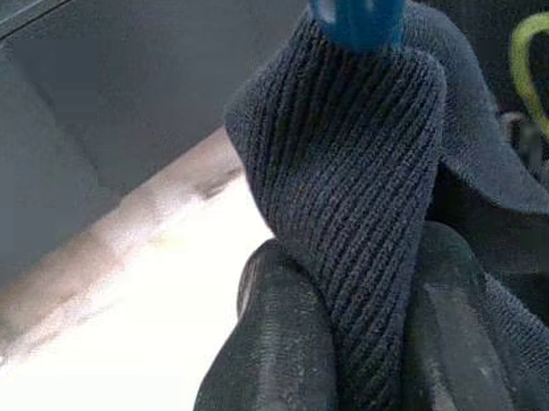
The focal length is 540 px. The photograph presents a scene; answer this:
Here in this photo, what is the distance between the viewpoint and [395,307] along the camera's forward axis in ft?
0.21

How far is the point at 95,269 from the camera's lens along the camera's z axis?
3.525ft

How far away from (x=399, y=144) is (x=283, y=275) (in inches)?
0.95

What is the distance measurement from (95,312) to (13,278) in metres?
0.20

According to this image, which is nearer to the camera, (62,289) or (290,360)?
(290,360)

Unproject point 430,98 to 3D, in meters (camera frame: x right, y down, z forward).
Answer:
(0.020, -0.014, 0.068)

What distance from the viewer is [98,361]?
931mm

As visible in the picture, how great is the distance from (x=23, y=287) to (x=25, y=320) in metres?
0.09

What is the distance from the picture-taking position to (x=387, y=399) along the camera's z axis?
0.204 feet

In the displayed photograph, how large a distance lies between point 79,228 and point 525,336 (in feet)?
2.75

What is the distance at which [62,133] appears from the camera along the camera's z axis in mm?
777

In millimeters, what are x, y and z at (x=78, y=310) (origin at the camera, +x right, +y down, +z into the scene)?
(-366, 197, 1018)

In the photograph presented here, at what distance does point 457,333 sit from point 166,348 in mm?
903

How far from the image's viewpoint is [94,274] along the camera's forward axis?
1.07 metres

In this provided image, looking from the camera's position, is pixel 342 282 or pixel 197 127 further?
pixel 197 127

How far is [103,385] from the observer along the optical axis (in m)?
0.90

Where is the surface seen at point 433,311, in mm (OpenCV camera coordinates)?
(19, 13, 62)

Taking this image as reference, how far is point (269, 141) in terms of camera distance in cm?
7.5

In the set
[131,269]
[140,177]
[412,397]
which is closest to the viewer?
[412,397]

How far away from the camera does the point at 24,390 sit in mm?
935

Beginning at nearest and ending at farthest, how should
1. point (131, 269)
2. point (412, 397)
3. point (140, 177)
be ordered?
point (412, 397)
point (140, 177)
point (131, 269)

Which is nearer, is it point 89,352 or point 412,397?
point 412,397
